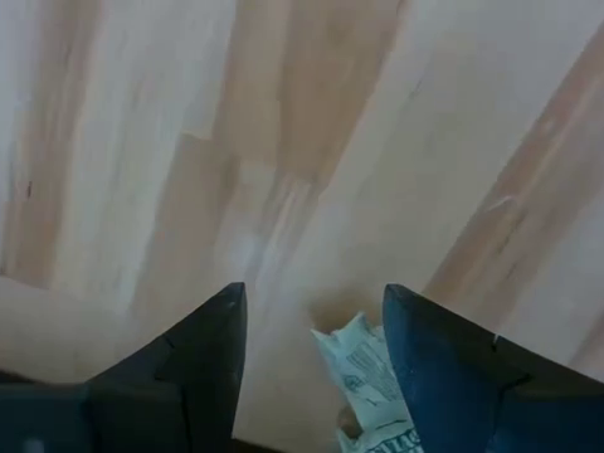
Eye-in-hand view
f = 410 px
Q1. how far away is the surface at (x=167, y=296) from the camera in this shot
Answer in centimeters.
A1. Around 13.6 cm.

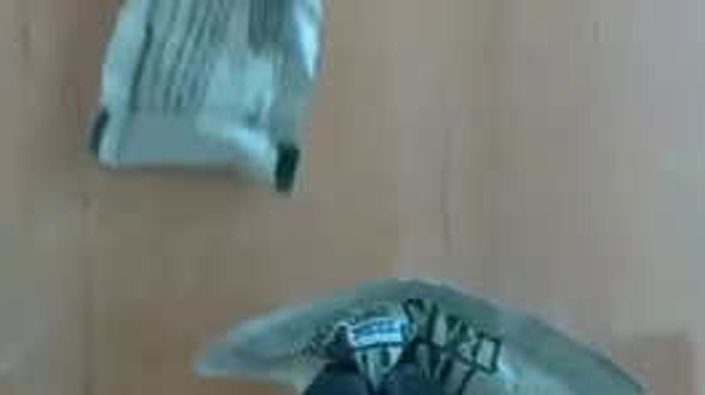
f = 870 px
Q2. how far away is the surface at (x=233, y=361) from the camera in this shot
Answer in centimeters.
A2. Around 11.8 cm.

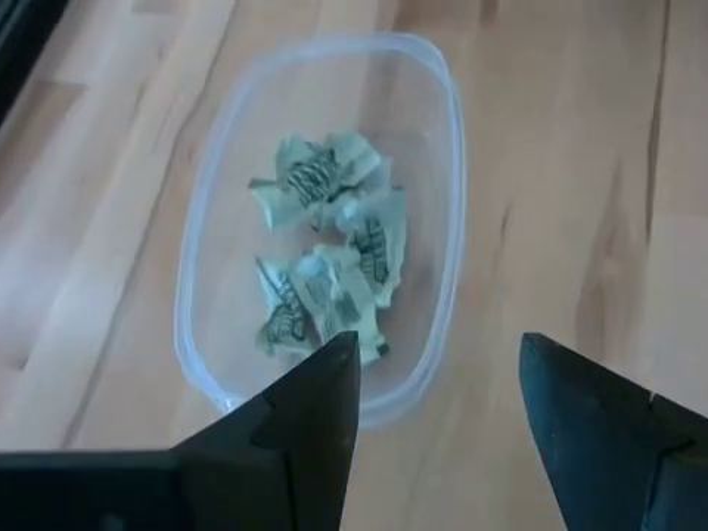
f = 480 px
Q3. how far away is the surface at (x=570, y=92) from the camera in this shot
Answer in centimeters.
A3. Around 20.6 cm.

